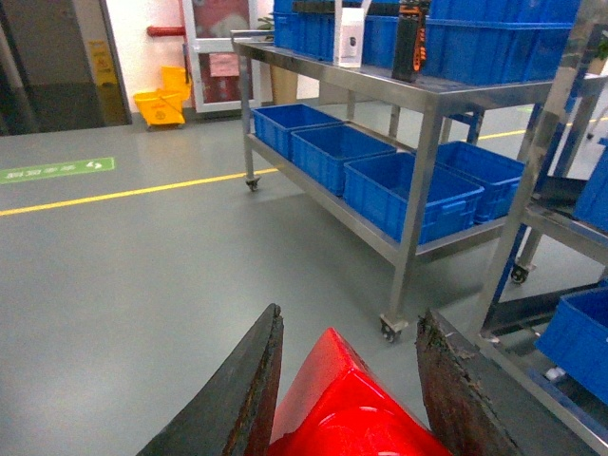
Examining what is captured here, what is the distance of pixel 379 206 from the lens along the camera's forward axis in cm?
134.9

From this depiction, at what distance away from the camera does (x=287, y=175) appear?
1897 mm

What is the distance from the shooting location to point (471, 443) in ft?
0.234

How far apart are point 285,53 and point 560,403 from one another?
1.618 meters

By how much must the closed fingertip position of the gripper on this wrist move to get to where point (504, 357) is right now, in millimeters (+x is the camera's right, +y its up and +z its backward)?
(530, -309, -945)

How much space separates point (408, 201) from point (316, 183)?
63.3 centimetres

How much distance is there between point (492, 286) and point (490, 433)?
3.508ft

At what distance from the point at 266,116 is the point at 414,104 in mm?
1338

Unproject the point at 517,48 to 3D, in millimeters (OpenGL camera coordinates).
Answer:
(595, 540, -1083)

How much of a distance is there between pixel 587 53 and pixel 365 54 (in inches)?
33.74

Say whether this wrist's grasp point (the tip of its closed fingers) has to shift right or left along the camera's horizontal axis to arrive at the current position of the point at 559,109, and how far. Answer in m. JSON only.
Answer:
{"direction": "right", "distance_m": 0.510}

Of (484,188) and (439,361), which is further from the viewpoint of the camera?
(484,188)

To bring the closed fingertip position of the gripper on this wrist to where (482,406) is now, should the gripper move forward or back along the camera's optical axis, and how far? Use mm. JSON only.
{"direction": "back", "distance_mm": 33}

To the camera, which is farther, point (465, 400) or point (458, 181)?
point (458, 181)

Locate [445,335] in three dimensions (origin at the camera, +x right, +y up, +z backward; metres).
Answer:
(0.029, -0.021, -0.081)

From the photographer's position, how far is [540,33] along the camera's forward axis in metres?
1.081

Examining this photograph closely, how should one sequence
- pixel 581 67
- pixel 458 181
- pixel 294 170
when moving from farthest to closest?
pixel 294 170, pixel 458 181, pixel 581 67

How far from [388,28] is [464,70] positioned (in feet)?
1.050

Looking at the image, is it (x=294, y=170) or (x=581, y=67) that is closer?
(x=581, y=67)

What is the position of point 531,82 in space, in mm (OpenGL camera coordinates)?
(672, 470, -1145)

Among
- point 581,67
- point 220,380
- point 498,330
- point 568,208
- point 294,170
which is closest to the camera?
point 220,380

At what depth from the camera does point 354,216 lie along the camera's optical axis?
1450 mm

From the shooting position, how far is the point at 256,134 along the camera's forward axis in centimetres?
223.1

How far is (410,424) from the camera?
78 mm

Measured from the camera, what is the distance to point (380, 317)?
1404 mm

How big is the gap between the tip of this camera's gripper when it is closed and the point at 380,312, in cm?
152.1

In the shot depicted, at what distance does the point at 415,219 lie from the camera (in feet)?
3.741
